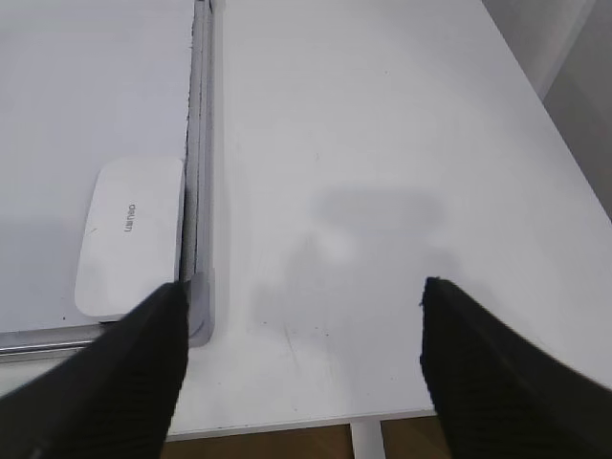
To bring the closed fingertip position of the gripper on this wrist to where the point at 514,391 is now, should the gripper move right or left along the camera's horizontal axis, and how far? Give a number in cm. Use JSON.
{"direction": "right", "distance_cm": 3.3}

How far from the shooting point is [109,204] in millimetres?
329

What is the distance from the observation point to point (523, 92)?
46.3 centimetres

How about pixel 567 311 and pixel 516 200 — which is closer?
pixel 567 311

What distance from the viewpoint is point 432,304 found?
0.363ft

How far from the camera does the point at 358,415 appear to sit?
0.943ft

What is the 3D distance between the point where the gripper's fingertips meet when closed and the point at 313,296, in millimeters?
213

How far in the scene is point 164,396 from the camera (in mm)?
103

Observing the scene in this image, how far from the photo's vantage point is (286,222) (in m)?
0.37

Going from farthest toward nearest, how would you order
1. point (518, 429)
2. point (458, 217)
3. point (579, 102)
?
point (579, 102) → point (458, 217) → point (518, 429)

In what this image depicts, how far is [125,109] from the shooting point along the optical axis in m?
0.43

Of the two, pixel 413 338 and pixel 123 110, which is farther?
pixel 123 110

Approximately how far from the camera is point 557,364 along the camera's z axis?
0.264ft

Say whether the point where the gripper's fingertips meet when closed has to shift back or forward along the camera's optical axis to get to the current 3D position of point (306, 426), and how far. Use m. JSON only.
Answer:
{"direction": "forward", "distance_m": 0.167}

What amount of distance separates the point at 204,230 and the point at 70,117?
18.6 centimetres

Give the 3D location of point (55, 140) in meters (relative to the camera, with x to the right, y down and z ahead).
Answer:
(-0.218, -0.062, 0.410)

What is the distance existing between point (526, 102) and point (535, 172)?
90mm

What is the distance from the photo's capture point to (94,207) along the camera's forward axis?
327 millimetres

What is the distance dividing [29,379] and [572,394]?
0.32 metres

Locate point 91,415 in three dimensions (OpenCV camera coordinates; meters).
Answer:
(-0.032, 0.030, 0.070)

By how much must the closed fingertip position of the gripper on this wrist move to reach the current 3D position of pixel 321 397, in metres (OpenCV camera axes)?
(0.010, 0.090, 0.171)

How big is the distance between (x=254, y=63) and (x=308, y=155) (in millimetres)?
136

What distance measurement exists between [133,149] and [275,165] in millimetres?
122

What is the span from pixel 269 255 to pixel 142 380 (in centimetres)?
25.9

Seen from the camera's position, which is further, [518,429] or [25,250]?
[25,250]

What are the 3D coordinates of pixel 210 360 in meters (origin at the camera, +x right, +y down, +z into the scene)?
(-0.063, 0.095, 0.303)

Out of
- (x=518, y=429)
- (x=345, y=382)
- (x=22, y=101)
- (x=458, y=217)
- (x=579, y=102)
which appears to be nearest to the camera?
(x=518, y=429)
